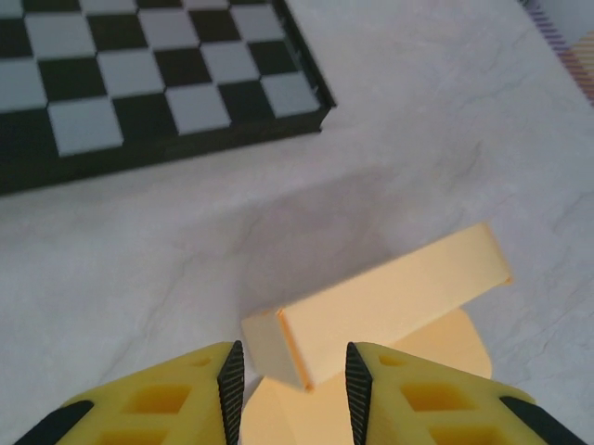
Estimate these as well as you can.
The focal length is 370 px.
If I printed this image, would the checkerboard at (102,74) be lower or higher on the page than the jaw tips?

Higher.

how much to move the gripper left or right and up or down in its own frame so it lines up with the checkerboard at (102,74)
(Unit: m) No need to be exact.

left 0.14, then up 0.05

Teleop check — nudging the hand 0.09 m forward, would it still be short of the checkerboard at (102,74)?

Yep.

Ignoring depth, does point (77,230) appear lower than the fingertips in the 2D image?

Nope.

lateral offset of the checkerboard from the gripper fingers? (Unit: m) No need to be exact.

left 0.14

